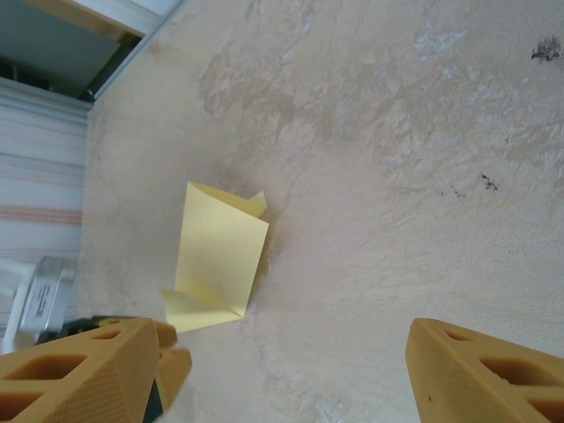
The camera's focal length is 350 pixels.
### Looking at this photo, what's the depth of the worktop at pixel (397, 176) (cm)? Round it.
23 cm

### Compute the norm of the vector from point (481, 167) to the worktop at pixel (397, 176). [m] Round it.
0.05 m

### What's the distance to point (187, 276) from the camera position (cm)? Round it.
36 cm

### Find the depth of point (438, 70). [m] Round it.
0.22 m

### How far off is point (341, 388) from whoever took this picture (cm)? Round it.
25 cm

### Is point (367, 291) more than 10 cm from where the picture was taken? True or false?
true

